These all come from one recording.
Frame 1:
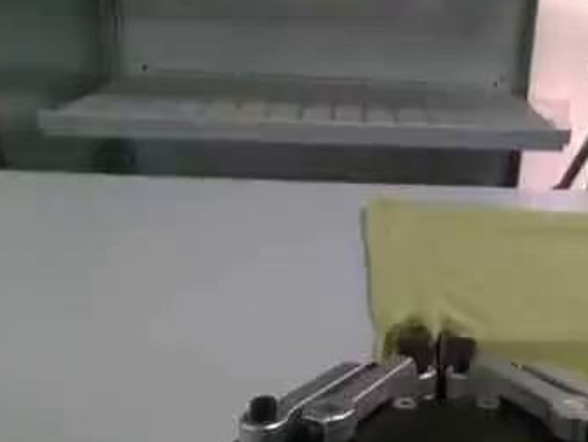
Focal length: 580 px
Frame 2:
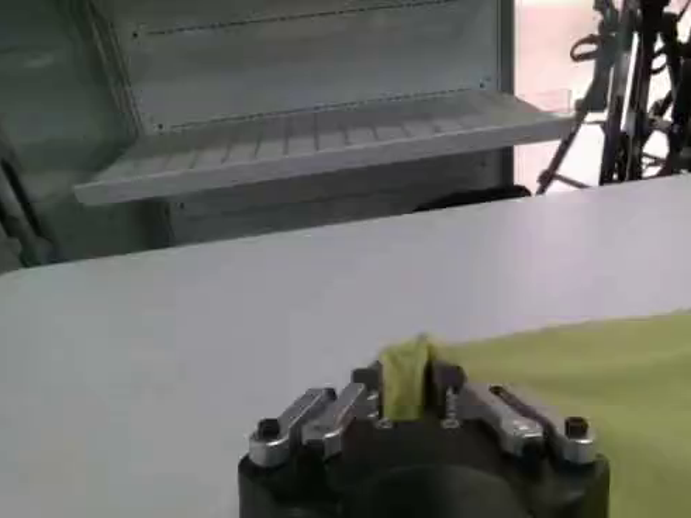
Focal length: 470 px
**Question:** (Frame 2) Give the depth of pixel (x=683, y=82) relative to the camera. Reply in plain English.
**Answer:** Around 0.909 metres.

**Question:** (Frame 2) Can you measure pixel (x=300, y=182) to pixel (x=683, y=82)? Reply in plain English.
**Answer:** About 0.869 metres.

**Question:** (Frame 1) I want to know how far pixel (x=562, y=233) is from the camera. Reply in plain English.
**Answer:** Maybe 0.413 metres.

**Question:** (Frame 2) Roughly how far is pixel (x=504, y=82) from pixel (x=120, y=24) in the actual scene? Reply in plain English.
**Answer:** It's about 0.870 metres.

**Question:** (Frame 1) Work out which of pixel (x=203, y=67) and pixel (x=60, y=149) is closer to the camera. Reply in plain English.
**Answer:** Pixel (x=60, y=149) is nearer the lens.

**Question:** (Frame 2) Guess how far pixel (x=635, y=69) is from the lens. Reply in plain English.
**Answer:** Roughly 0.960 metres from the viewpoint.

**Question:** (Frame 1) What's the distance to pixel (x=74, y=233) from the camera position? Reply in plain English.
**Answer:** Approximately 0.434 metres.

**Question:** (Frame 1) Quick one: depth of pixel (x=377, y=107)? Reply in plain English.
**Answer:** Roughly 1.078 metres.

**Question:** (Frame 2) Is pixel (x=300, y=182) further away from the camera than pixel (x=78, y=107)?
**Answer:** Yes

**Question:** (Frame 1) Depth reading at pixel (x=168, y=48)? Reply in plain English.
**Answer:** The depth is 1.287 metres.

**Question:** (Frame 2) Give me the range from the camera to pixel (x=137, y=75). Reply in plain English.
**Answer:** Approximately 1.058 metres.

